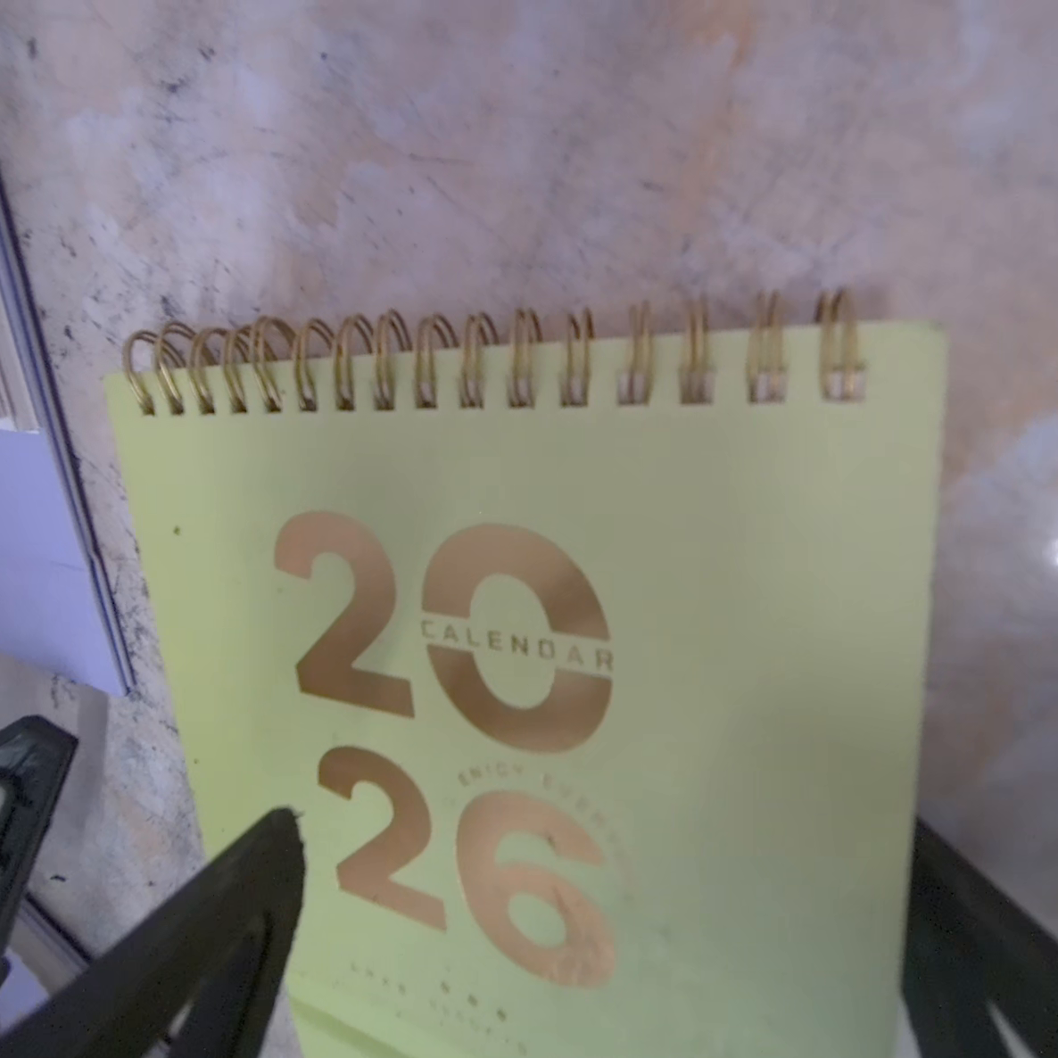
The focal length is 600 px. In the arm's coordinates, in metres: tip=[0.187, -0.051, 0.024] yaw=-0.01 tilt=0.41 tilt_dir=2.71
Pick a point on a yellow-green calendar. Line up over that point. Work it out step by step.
Yellow-green calendar: at (539, 582)
Where the gripper would land: (600, 848)
Offset right in the image ≈ -0.010 m
Offset up in the image ≈ 0.041 m
Image right, in the arm's axes = (cos(yaw), sin(yaw)) = (cos(-0.01), sin(-0.01)) = (1.000, -0.010)
Image up, in the arm's axes = (-sin(yaw), cos(yaw)) = (0.010, 1.000)
Move = offset right × image right + offset up × image up = -0.010 × (1.000, -0.010) + 0.041 × (0.010, 1.000) = (-0.010, 0.041) m
Goal = tip + move = (0.187, -0.051) + (-0.010, 0.041) = (0.177, -0.010) m
Length of the move = √((-0.010)² + 0.041²) = 0.042 m
Already lined up (within 0.02 m)? 0.042 ≥ 0.02, so no
